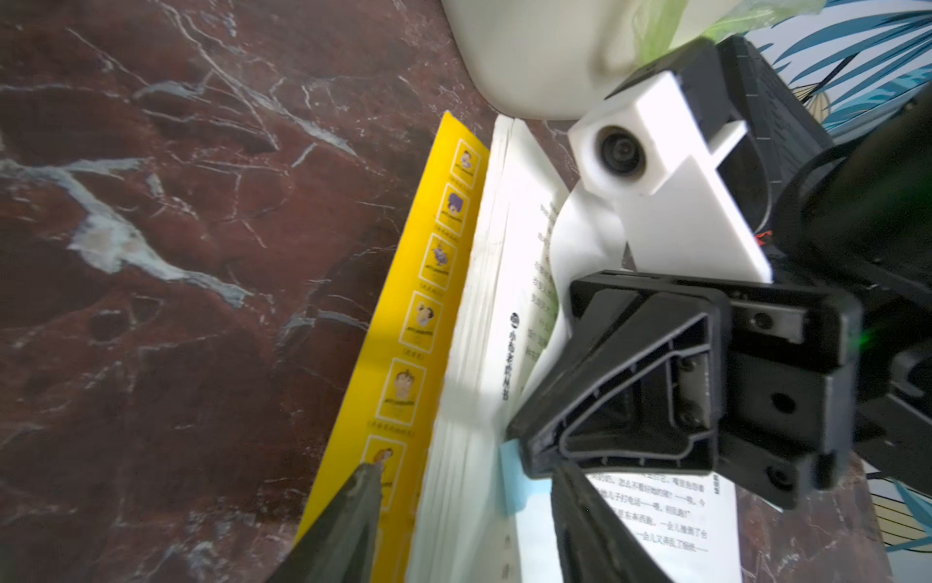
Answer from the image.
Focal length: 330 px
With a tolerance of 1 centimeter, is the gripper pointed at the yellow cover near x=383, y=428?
no
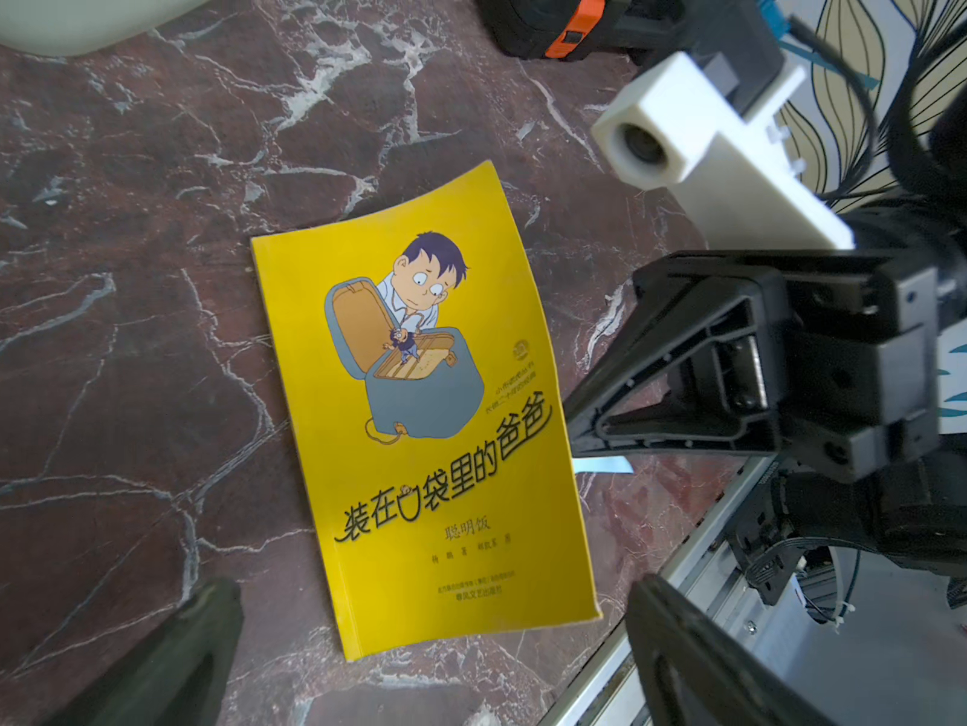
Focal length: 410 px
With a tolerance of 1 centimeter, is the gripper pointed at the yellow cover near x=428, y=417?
no
